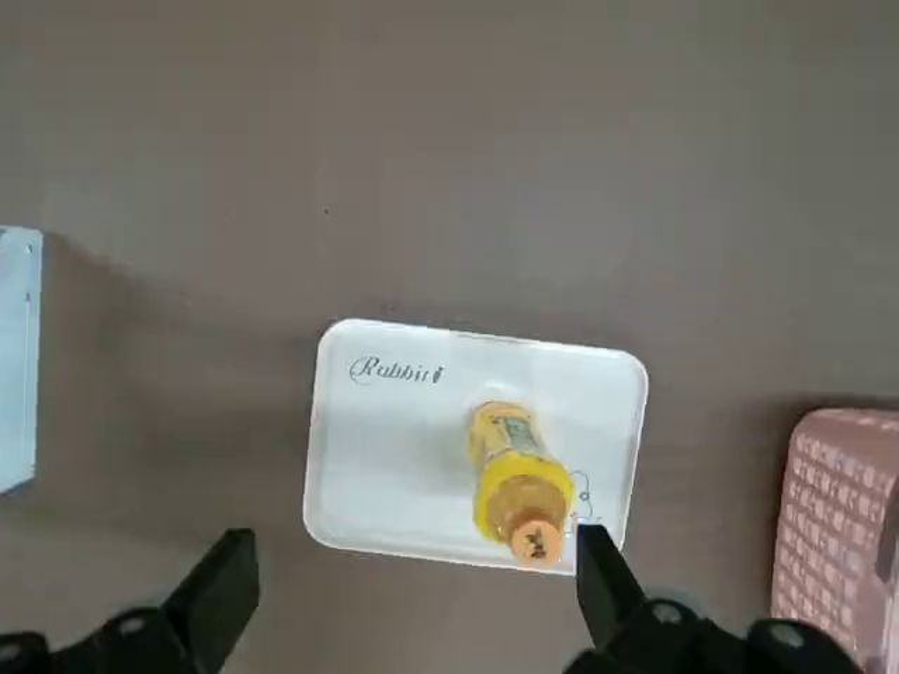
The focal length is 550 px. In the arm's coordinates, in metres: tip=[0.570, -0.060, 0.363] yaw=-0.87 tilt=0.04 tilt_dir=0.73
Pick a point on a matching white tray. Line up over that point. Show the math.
Matching white tray: at (398, 386)
Going straight down, the gripper lands at: (444, 369)
Error right in the image: about -0.043 m
Error up in the image: about -0.016 m
Image right, in the arm's axes = (cos(yaw), sin(yaw)) = (cos(-0.87), sin(-0.87)) = (0.645, -0.764)
Image up, in the arm's axes = (-sin(yaw), cos(yaw)) = (0.764, 0.645)
Move = error right * image right + error up * image up = -0.043 * (0.645, -0.764) + (-0.016) * (0.764, 0.645) = (-0.040, 0.023) m
New position = tip + move = (0.570, -0.060) + (-0.040, 0.023) = (0.530, -0.037) m
Length of the move = sqrt((-0.040)^2 + 0.023^2) = 0.046 m
Lined up before moving (within 0.02 m)? 0.046 >= 0.02, so no
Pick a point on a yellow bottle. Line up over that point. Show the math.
Yellow bottle: at (523, 499)
Going straight down, the gripper lands at: (444, 369)
Error right in the image: about 0.051 m
Error up in the image: about -0.055 m
Image right, in the arm's axes = (cos(yaw), sin(yaw)) = (cos(-0.87), sin(-0.87)) = (0.645, -0.764)
Image up, in the arm's axes = (-sin(yaw), cos(yaw)) = (0.764, 0.645)
Move = error right * image right + error up * image up = 0.051 * (0.645, -0.764) + (-0.055) * (0.764, 0.645) = (-0.009, -0.074) m
New position = tip + move = (0.570, -0.060) + (-0.009, -0.074) = (0.561, -0.134) m
Length of the move = sqrt((-0.009)^2 + (-0.074)^2) = 0.075 m
Lined up before moving (within 0.02 m)? 0.075 >= 0.02, so no
